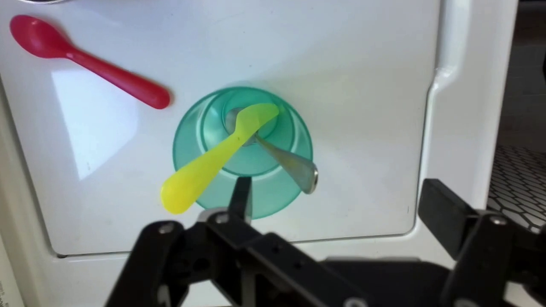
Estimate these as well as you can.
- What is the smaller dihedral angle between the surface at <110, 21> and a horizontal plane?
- 0 degrees
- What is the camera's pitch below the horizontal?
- 74 degrees
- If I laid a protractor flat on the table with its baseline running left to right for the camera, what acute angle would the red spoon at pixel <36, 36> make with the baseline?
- 28 degrees
